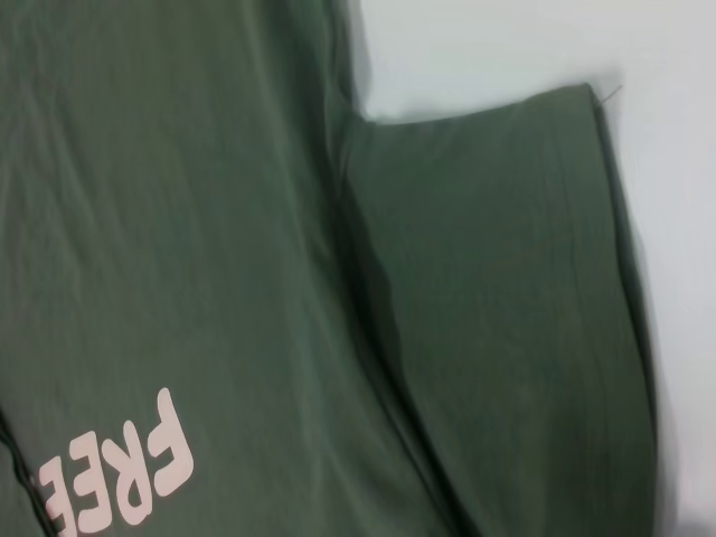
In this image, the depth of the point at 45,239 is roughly 16.8 in.
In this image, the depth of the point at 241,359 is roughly 11.9 in.
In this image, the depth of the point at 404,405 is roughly 9.5 in.
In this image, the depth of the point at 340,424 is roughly 10.0 in.
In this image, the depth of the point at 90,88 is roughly 15.7 in.
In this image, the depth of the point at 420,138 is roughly 9.5 in.
